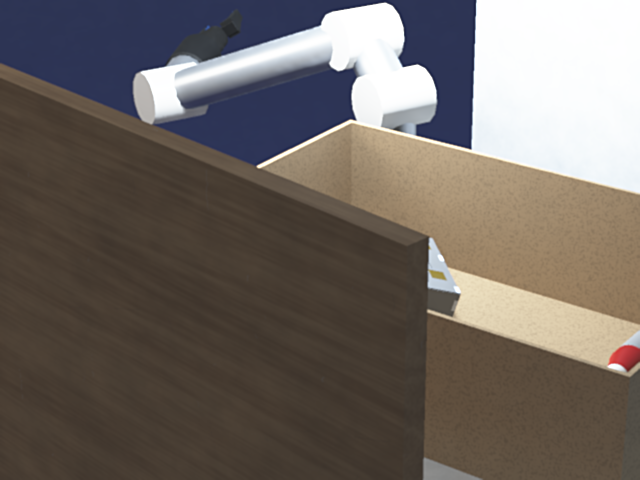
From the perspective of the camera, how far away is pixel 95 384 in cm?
131.0

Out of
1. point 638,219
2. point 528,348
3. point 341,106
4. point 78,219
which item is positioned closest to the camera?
point 78,219

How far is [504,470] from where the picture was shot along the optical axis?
1.619m

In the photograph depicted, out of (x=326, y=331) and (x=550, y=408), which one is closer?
(x=326, y=331)

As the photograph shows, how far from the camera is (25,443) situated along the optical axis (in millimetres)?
1430

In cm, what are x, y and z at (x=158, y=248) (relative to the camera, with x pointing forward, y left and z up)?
(118.5, 11.9, -0.6)

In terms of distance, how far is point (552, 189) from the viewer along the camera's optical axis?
194.6cm

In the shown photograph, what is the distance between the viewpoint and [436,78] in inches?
209.28

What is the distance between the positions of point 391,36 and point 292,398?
1.102 metres

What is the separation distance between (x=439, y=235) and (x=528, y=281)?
0.444ft

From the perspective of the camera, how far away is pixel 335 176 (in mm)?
2098

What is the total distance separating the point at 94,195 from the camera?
1.227 metres

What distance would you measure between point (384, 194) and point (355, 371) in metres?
1.059

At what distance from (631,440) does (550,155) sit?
0.804 meters

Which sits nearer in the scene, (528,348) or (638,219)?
(528,348)

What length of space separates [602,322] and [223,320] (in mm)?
893

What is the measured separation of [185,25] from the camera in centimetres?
586.3

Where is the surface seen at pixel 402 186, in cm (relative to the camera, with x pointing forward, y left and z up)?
(208.4, -10.7, 6.9)

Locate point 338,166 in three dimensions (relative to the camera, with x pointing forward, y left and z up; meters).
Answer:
(2.098, -0.024, 0.096)

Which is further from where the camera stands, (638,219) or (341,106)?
(341,106)

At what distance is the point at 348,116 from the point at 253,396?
3876mm

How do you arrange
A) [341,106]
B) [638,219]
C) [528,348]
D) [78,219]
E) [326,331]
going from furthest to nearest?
1. [341,106]
2. [638,219]
3. [528,348]
4. [78,219]
5. [326,331]

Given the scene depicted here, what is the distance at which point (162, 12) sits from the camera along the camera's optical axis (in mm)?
6013
